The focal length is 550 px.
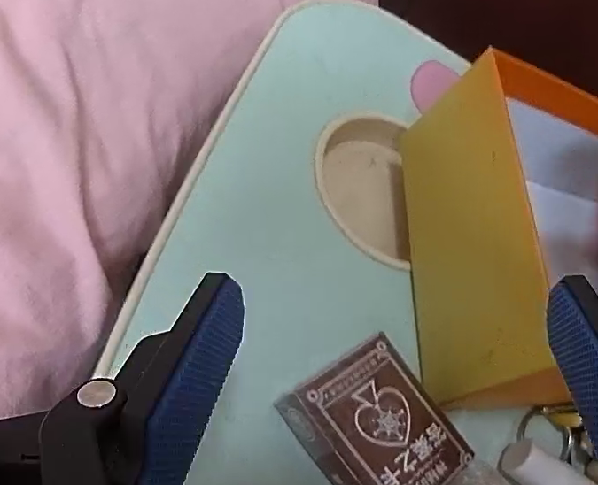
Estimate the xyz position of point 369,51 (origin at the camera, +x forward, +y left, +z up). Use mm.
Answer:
(271, -36, 99)

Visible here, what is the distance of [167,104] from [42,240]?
10.1cm

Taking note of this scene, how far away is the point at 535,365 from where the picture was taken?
149mm

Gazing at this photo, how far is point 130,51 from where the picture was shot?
0.27 m

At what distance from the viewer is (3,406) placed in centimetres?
19.3

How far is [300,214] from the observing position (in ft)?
0.69

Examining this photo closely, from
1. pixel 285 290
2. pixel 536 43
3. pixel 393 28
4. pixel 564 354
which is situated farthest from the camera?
pixel 536 43

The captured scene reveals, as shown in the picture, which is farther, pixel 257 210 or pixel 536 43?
pixel 536 43

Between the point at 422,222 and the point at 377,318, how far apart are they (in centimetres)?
4.6

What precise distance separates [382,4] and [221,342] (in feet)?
3.37

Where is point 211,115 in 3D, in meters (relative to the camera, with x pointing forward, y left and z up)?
(0.294, 0.050, 0.069)

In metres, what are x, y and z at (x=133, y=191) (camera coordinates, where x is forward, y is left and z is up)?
(0.255, 0.080, 0.022)

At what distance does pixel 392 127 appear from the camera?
0.25 m

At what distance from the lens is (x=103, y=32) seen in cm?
26.4

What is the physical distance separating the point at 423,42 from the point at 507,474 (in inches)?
9.29

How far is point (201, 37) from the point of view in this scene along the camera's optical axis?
298 mm

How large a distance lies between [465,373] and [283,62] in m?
0.16

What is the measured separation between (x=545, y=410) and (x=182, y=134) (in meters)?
0.22

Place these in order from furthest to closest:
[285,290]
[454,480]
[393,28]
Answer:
[393,28], [285,290], [454,480]

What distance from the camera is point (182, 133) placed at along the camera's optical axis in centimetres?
28.0

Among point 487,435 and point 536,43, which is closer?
point 487,435

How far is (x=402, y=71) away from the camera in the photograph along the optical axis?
276 mm

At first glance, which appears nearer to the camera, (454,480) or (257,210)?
(454,480)
